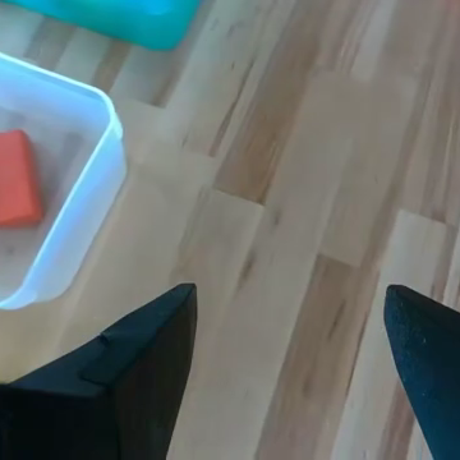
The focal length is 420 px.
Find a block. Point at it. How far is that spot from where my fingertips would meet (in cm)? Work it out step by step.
Where the fingertips would meet: pixel (299, 306), depth ~ 11.0 cm
Block: pixel (7, 159), depth ~ 25.9 cm
Ahead = object depth - fingertip depth = 25.9 - 11.0 = 14.9 cm
Right of the fingertips ~ -17.1 cm
Down from the fingertips ~ -6.6 cm
Straight-line distance = sqrt(ahead**2 + right**2 + down**2) = sqrt(14.9**2 + (-17.1)**2 + (-6.6)**2) = 23.6 cm
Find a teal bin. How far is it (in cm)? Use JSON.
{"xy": [148, 23], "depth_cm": 27.3}
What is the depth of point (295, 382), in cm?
25.1
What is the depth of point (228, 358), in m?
0.252
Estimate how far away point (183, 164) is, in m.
0.283
